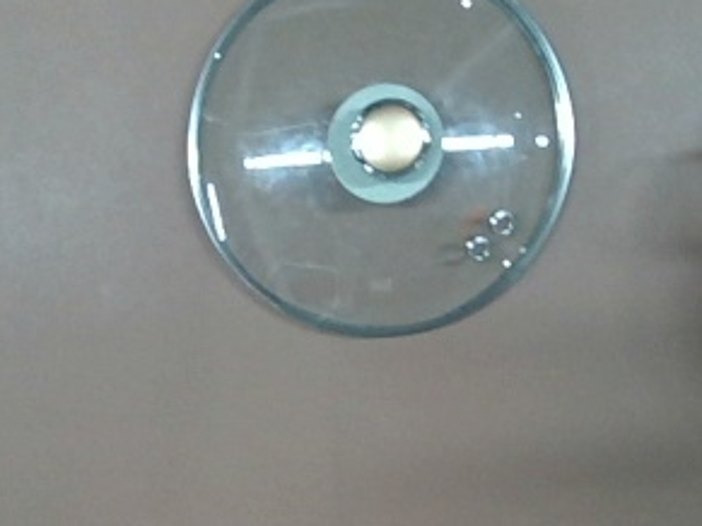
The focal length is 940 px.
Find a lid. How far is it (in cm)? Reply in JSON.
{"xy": [384, 129], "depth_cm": 54.8}
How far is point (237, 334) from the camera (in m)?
0.61
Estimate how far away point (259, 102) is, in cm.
59.1
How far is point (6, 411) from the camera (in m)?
0.63
